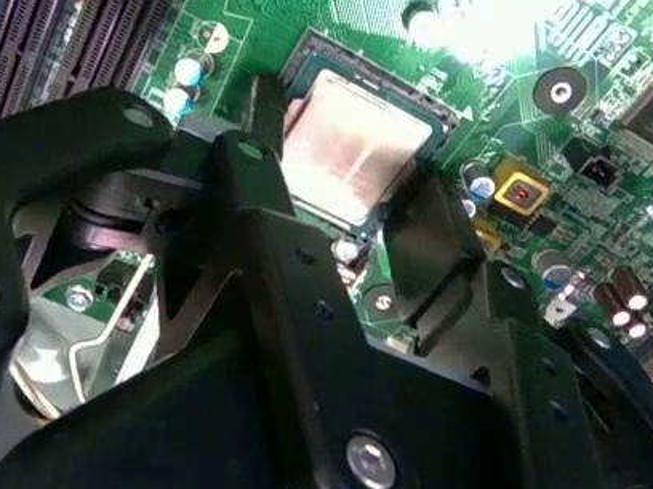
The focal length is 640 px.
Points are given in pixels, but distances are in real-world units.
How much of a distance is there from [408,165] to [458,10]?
3.7cm

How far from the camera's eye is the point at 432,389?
89 millimetres

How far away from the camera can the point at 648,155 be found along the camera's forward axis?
0.523 ft

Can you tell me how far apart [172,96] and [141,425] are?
99 millimetres

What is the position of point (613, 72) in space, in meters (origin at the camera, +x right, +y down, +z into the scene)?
(0.067, -0.040, 0.147)

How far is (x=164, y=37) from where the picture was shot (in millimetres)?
139

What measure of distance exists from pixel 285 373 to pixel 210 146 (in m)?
0.058

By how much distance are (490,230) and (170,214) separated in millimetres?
93

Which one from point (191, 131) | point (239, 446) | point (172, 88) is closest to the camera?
point (239, 446)

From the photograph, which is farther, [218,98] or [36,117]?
[218,98]

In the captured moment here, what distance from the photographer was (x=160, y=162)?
10.5 centimetres

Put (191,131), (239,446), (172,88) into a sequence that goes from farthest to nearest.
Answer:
(172,88) > (191,131) > (239,446)

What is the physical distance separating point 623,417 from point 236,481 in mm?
75

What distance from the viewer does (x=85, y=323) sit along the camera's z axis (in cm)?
20.2

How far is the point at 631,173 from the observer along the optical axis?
163 mm

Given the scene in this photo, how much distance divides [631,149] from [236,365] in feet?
0.414

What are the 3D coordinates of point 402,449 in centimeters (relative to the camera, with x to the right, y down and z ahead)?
(0.8, 2.1, 6.8)

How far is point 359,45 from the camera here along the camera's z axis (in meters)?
0.141

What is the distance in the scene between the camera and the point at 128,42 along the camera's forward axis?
0.447ft

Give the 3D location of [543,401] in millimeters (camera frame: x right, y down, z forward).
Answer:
(29, 21, 89)

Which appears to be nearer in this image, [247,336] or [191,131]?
[247,336]

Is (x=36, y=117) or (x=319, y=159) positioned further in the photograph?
(x=319, y=159)

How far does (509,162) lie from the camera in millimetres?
157
